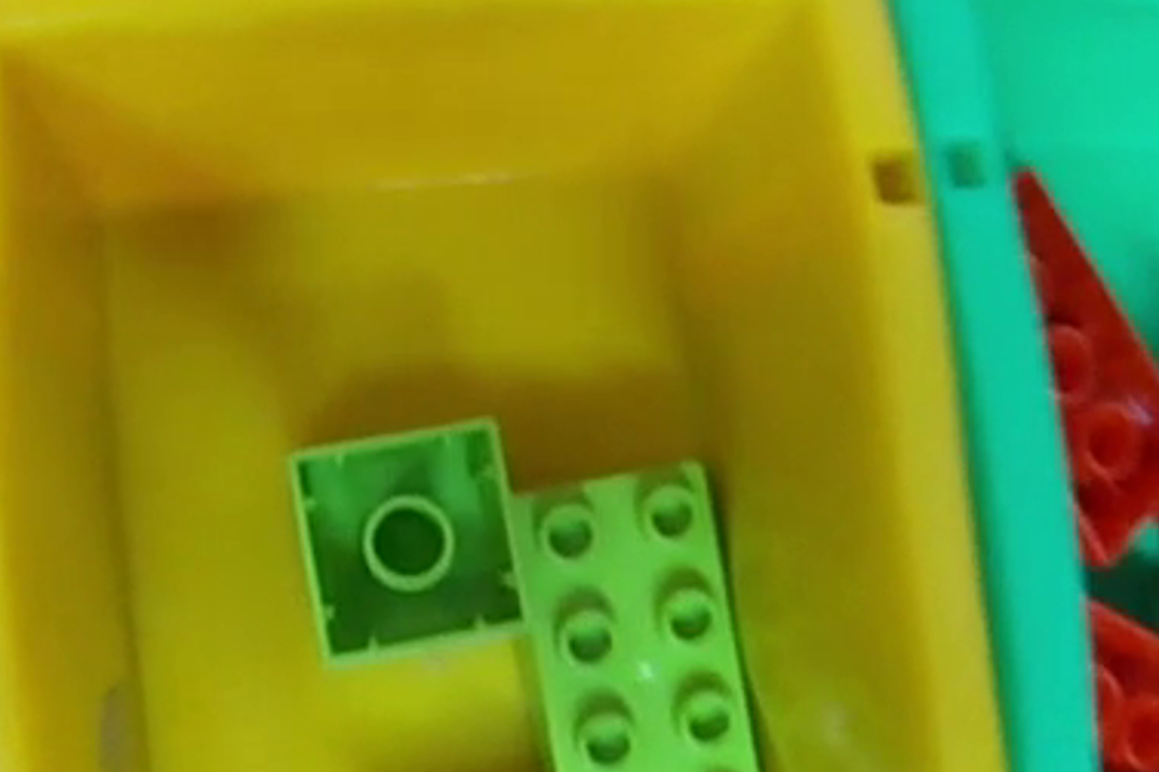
Would a gripper nudging the yellow bin seen at (x=253, y=204) straight to the image's closest side edge push it right or left?
left

Compared with panning left, does panning the camera right carry more or less chance of the yellow bin seen at (x=253, y=204) blocking the middle of the view?
less

